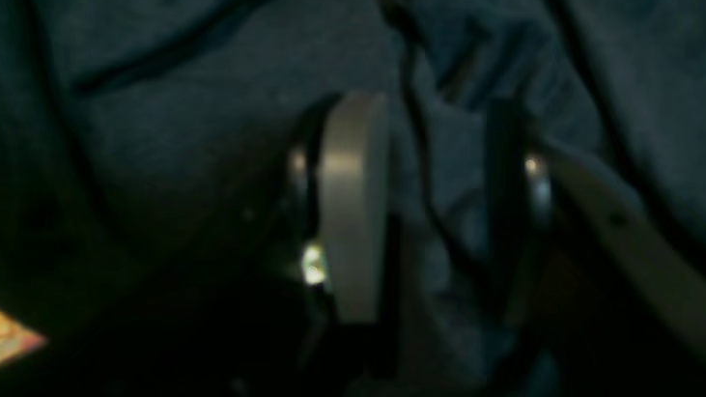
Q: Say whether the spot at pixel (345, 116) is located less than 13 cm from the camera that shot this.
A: yes
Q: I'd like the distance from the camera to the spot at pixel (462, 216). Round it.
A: approx. 13 cm
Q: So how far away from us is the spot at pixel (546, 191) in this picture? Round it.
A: approx. 8 cm
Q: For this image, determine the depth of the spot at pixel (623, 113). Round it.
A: approx. 14 cm
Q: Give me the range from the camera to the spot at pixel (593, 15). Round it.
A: approx. 14 cm
